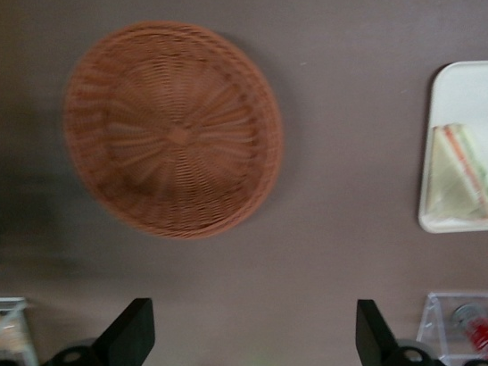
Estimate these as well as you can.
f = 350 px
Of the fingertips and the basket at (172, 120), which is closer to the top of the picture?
the basket at (172, 120)
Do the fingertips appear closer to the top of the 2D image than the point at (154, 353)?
yes
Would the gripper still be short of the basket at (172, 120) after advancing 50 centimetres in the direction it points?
no
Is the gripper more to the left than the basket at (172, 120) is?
no
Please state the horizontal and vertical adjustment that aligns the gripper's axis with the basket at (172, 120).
left: 14.4 centimetres / up: 10.1 centimetres
